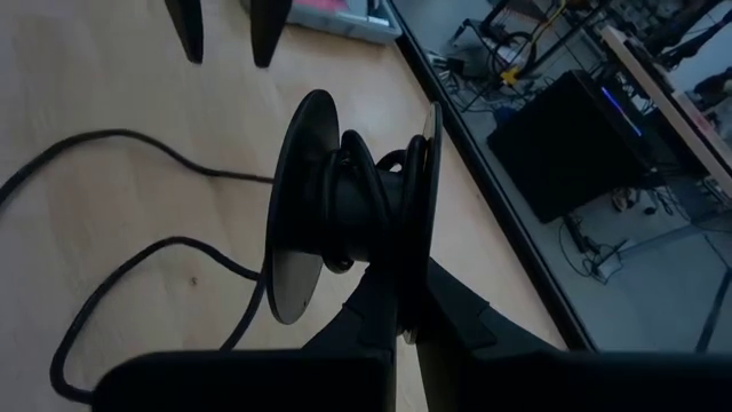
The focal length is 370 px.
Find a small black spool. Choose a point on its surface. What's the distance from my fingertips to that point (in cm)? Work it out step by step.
Where the fingertips would meet: pixel (405, 271), depth ≈ 10.9 cm
Small black spool: pixel (351, 207), depth ≈ 11.1 cm
Forward = object depth − fingertip depth = 11.1 − 10.9 = 0.2 cm
Right of the fingertips ≈ -1.6 cm
Down from the fingertips ≈ -1.9 cm
Distance = √(forward² + right² + down²) = √(0.2² + (-1.6)² + (-1.9)²) = 2.5 cm
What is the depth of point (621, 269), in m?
2.338
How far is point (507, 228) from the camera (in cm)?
41.9
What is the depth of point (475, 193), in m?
0.427
